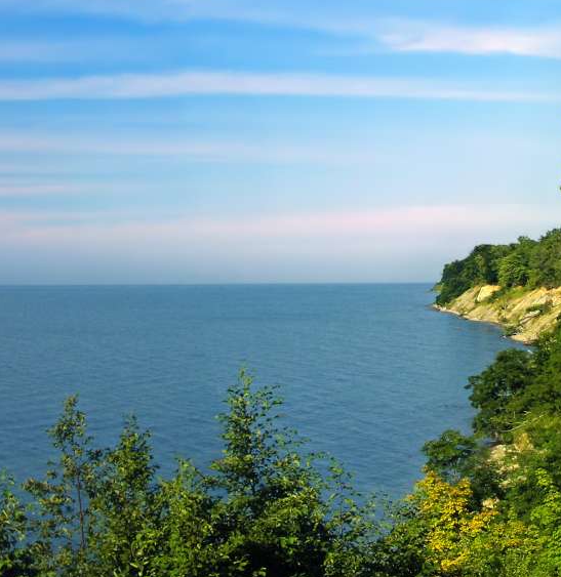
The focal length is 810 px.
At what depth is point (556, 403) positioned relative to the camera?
174 ft

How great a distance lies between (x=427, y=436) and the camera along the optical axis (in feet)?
213

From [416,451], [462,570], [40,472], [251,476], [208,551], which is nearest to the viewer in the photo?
[208,551]

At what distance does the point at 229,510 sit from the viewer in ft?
53.5

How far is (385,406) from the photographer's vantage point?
77.0 metres

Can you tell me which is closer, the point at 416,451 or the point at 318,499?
the point at 318,499

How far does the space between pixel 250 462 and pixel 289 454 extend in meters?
1.01

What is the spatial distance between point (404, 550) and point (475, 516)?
640 inches

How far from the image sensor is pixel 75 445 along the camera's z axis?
96.6 ft

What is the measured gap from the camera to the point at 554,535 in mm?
24851

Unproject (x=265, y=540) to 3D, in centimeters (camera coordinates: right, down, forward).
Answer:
(-28, 478, 1579)

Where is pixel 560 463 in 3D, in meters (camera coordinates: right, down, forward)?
(13.70, 8.54, 39.65)

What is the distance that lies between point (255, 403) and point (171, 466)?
3410cm

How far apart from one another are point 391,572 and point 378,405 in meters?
60.9

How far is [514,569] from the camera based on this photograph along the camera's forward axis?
67.0 ft

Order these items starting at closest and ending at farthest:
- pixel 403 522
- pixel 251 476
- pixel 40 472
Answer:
1. pixel 251 476
2. pixel 403 522
3. pixel 40 472

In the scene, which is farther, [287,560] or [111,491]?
[111,491]

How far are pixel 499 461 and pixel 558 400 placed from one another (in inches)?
290

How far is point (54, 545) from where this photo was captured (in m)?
37.4

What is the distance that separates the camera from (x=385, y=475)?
173 feet

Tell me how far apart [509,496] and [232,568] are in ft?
98.1

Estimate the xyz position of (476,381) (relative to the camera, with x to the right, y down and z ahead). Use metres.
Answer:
(17.40, 8.22, 71.79)

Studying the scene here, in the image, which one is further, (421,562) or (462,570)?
(462,570)
